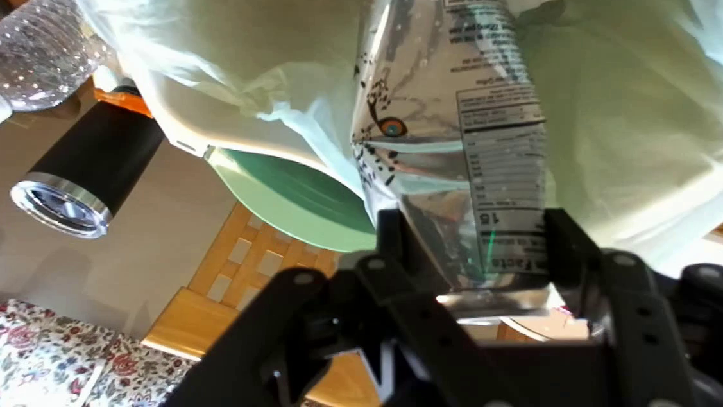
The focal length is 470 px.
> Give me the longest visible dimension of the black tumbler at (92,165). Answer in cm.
14.8 centimetres.
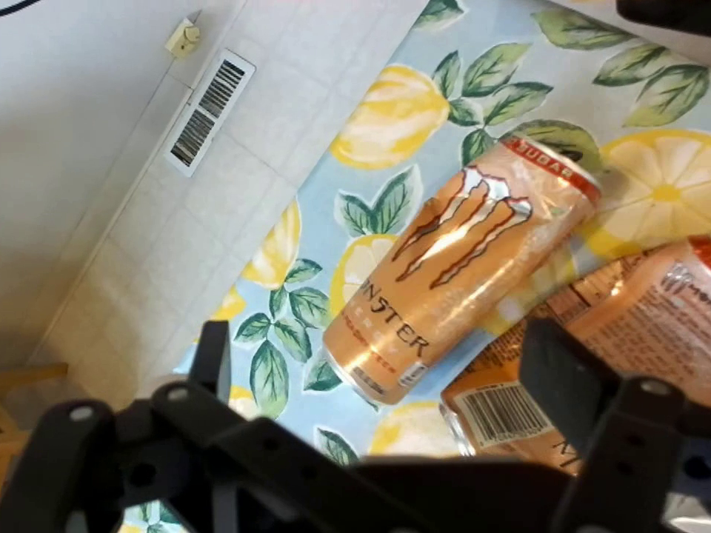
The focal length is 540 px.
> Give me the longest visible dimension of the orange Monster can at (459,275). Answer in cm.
14.6 centimetres.
